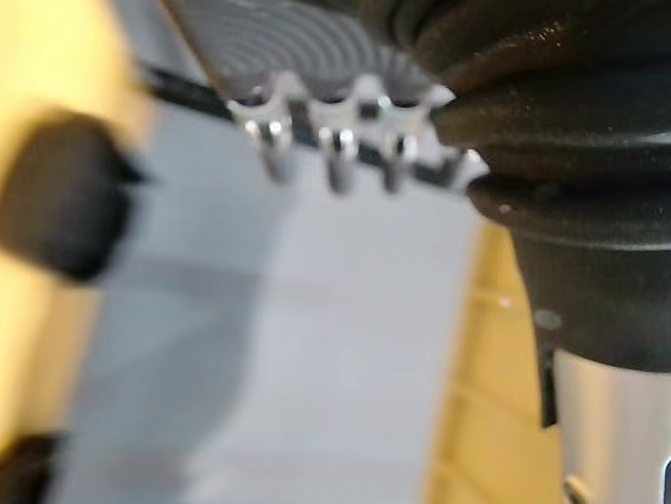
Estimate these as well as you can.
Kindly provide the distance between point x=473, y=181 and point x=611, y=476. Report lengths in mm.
56mm.
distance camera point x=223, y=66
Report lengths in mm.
110mm.
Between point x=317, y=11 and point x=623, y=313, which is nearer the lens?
Point x=623, y=313.
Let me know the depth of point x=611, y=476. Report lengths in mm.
58mm.
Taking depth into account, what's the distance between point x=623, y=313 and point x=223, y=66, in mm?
113mm.
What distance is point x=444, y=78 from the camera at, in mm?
68mm.
